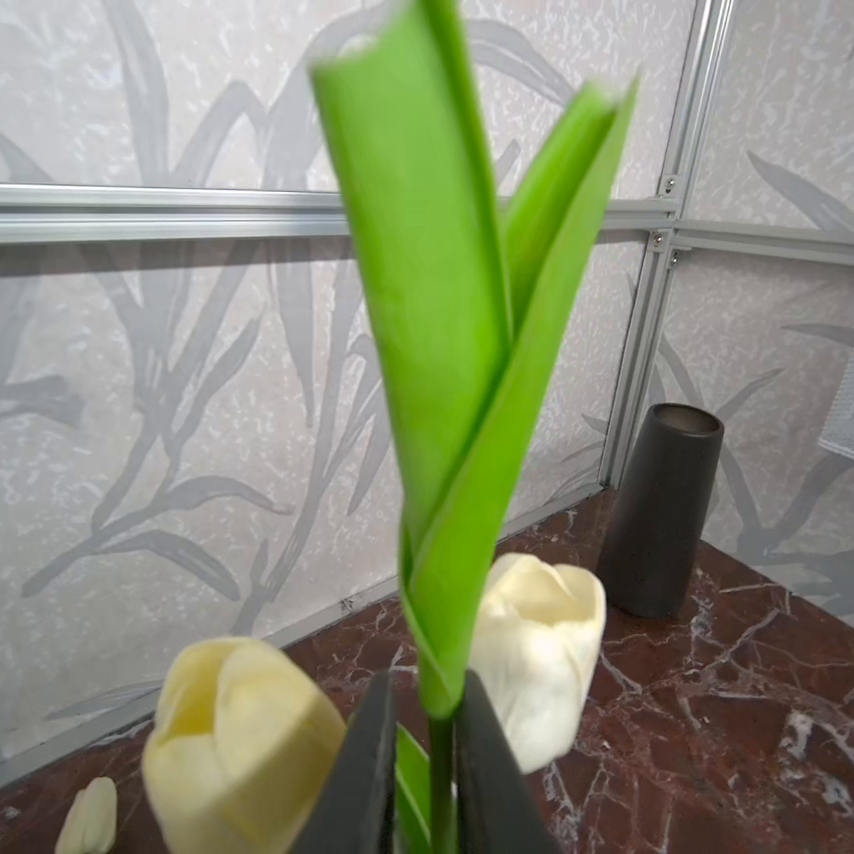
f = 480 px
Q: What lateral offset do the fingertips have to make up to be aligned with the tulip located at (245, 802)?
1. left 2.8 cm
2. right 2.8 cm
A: 1. left 2.8 cm
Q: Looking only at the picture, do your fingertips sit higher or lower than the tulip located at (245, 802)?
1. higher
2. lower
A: 1. higher
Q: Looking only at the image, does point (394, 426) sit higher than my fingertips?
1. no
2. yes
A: 2. yes
